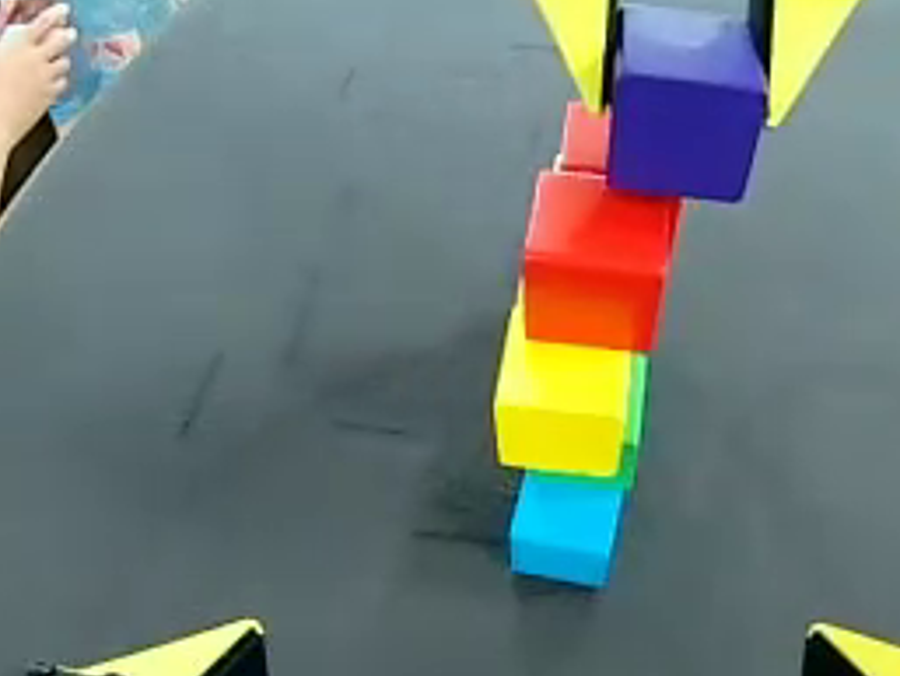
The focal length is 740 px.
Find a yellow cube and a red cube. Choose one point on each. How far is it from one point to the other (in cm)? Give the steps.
Yellow cube: at (562, 394), depth ~ 17.0 cm
Red cube: at (586, 131), depth ~ 18.4 cm
Difference across the image ~ 6.7 cm
Depth difference = 18.4 - 17.0 = 1.4 cm
Total distance = sqrt(difference across the image**2 + depth difference**2) = sqrt(6.7**2 + 1.4**2) = 6.8 cm
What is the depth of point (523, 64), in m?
0.41
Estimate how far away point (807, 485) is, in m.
0.25
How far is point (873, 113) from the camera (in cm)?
38.5
